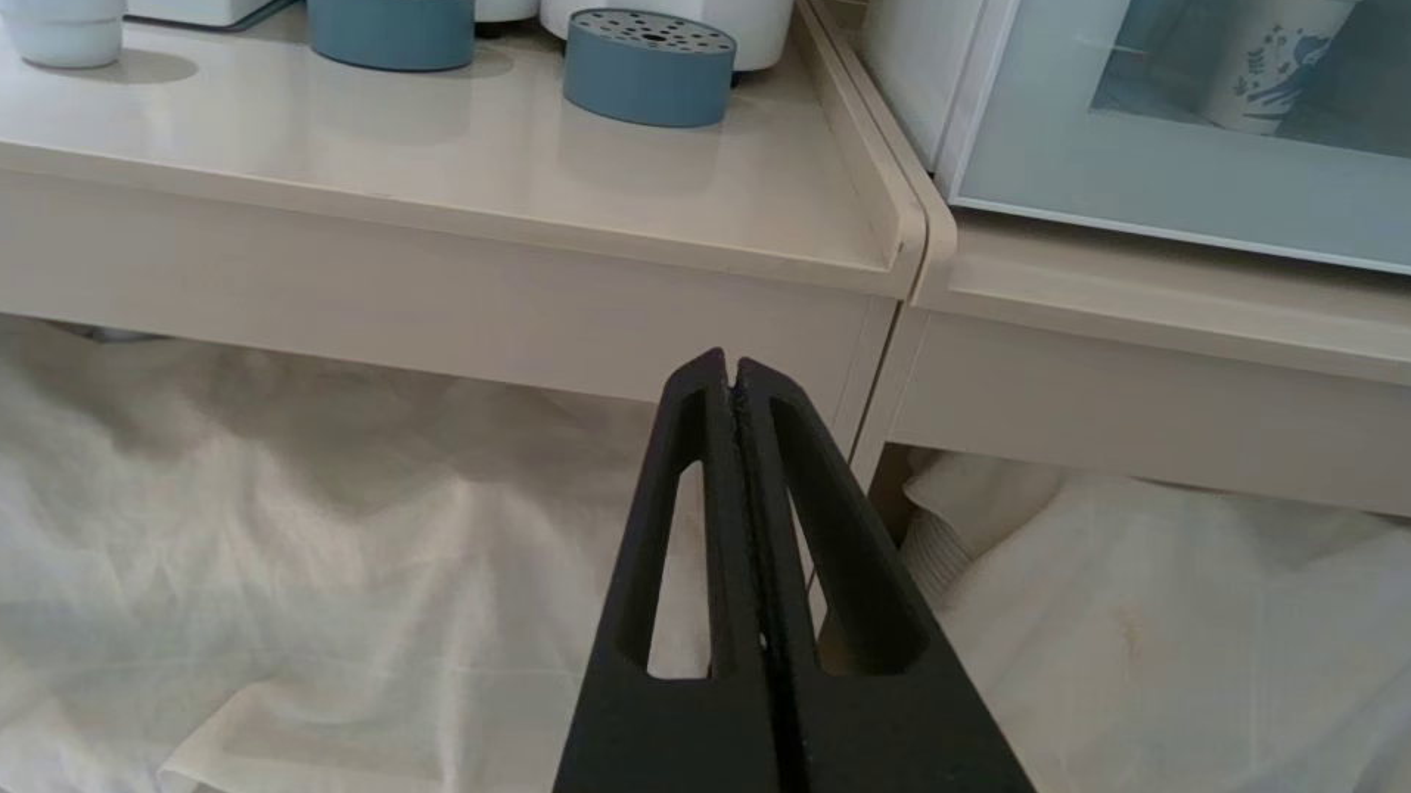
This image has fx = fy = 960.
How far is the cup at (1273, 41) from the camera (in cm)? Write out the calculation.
Actual size ≈ 6.3 cm
Endpoints: (1233, 21), (1317, 63)
Apparent size = √((1317 - 1233)² + (63 - 21)²) = 94 px
Distance from the camera = focal length · actual size / apparent size = 960 · 6.3 / 94 = 64.3 cm
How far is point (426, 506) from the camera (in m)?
0.750
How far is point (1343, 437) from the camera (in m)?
0.546
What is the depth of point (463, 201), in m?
0.500
